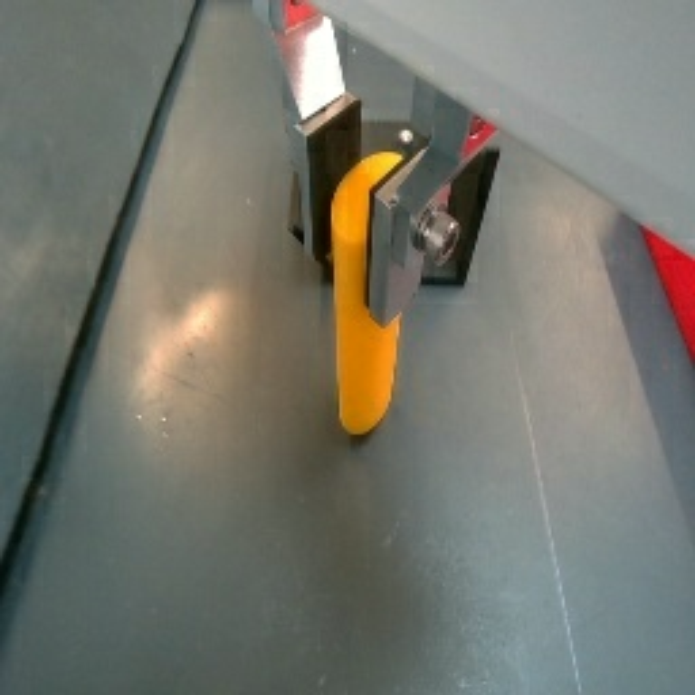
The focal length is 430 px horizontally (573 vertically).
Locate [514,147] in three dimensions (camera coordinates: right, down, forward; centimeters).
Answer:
(13.4, -11.5, 32.2)

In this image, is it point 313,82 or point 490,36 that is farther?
point 313,82

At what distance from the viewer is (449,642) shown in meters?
0.18

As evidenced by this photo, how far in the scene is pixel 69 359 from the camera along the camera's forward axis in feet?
0.76

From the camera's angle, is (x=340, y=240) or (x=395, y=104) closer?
(x=340, y=240)

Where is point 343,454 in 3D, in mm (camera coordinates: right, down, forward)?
(2, 41, 216)

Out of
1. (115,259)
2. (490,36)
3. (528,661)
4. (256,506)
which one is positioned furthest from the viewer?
(115,259)

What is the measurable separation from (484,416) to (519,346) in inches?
1.71

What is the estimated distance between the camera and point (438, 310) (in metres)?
0.26

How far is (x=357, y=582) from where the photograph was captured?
190 mm

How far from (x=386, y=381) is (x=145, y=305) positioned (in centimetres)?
15.4

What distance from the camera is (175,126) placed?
33.4cm

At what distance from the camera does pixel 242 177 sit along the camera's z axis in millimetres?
307

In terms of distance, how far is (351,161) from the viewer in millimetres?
151

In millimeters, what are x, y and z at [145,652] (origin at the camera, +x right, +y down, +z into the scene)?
(-83, 97, 178)

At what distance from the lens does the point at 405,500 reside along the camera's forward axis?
8.10 inches

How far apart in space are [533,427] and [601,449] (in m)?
0.03

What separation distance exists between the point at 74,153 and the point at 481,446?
0.28m

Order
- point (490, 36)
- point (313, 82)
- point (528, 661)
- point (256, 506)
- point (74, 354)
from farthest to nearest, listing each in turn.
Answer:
point (74, 354) > point (256, 506) > point (528, 661) > point (313, 82) > point (490, 36)

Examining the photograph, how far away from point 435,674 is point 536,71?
0.17 meters

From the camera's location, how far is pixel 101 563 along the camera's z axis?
7.62 inches

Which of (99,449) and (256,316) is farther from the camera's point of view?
(256,316)
